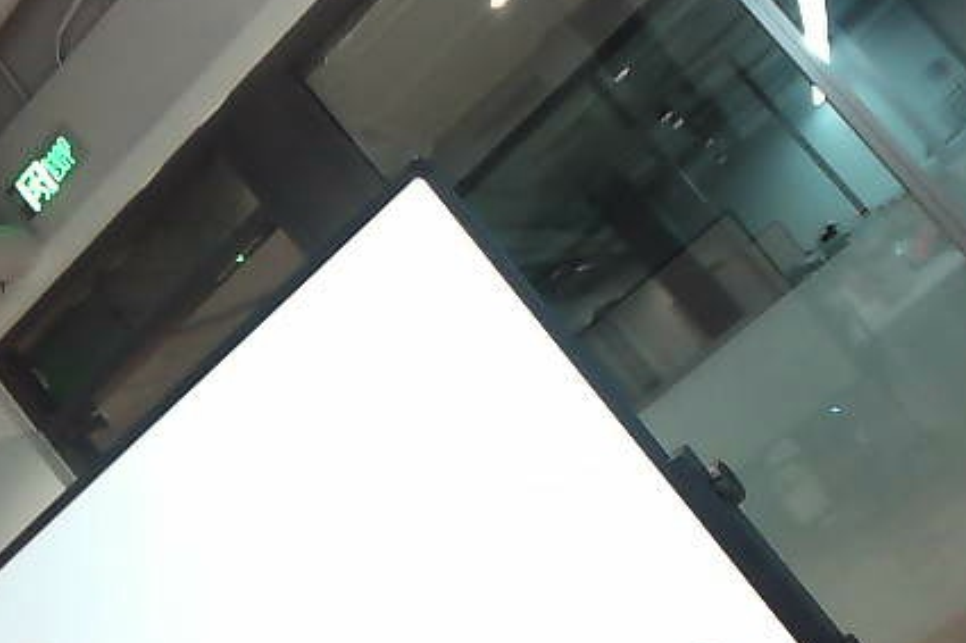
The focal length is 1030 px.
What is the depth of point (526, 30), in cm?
305.4
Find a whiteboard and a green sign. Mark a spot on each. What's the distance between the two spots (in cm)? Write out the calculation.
Whiteboard: pixel (394, 523), depth ≈ 111.3 cm
Green sign: pixel (39, 182), depth ≈ 302.7 cm
Difference in the image plane ≈ 146.1 cm
Depth difference = 302.7 - 111.3 = 191.4 cm
Distance = √(difference in the image plane² + depth difference²) = √(146.1² + 191.4²) = 240.8 cm
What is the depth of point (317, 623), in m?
1.147
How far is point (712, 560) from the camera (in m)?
1.001
